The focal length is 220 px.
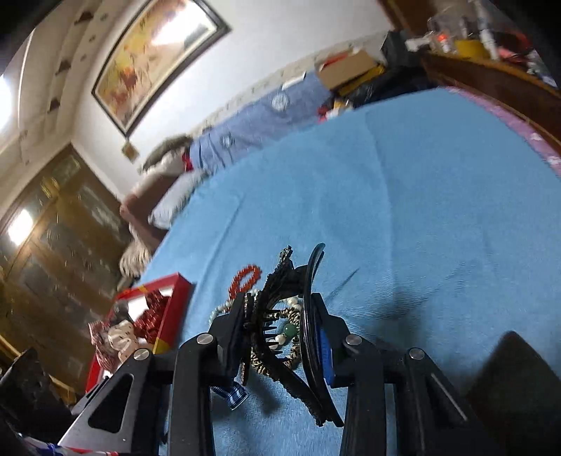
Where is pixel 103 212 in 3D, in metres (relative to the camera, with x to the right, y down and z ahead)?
(-2.947, -0.491, 2.763)

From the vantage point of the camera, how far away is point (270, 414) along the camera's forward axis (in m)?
0.14

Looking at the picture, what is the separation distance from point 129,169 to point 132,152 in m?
0.39

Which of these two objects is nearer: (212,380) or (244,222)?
(212,380)

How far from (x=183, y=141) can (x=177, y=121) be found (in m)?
0.26

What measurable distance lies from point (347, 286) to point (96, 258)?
379.2cm

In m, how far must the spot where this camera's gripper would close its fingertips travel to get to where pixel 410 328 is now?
0.11

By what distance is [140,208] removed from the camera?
5.177ft

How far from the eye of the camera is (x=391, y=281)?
0.552 ft

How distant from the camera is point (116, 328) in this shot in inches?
9.00

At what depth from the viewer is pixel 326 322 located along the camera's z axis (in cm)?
8.6

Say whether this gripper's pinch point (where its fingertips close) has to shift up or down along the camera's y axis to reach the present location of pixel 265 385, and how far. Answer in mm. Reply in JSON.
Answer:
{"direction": "down", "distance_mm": 96}

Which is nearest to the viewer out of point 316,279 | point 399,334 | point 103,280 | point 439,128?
point 399,334

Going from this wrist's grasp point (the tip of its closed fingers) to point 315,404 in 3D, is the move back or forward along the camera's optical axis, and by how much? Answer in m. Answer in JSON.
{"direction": "back", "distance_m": 0.054}

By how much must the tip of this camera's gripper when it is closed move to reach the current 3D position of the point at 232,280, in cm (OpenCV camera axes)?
(-6.2, 1.8, 16.0)

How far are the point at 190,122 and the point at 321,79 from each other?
1.49 m

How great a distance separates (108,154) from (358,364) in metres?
3.73

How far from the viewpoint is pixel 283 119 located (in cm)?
138.8

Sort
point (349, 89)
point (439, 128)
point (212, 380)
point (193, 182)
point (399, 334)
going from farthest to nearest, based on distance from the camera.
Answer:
point (193, 182)
point (349, 89)
point (439, 128)
point (399, 334)
point (212, 380)

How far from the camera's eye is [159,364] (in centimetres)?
6.2

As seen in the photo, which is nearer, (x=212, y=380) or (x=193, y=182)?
(x=212, y=380)

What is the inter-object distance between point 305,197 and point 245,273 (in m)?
0.15

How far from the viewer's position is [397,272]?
0.17 metres

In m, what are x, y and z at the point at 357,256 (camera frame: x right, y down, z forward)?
(0.082, 0.015, 0.207)

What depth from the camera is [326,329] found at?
8.2 cm

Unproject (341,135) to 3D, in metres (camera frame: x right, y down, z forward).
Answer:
(0.140, -0.228, 0.406)
